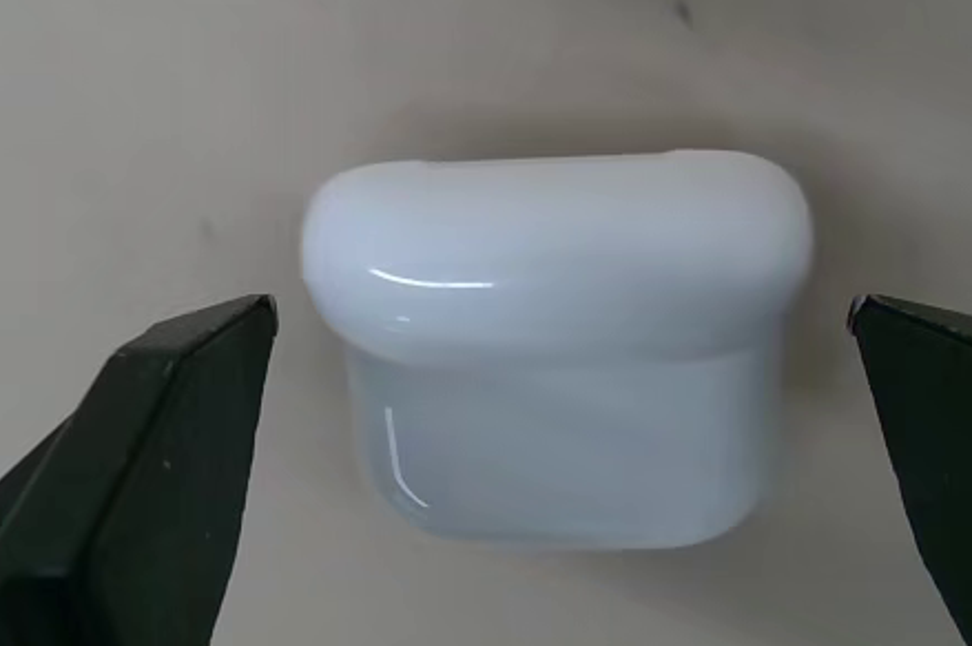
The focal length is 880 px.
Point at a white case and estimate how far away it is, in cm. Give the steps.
Location: (559, 346)
Edge pixels: (346, 349), (780, 349)
Apparent span = 780 − 346 = 434 px
Actual span ≈ 4.6 cm
Distance from the camera = focal length × actual span ÷ apparent span = 880 × 4.6 ÷ 434 = 9.3 cm
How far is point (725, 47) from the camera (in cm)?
9.8
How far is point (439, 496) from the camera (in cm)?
9.9
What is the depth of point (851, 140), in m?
0.098
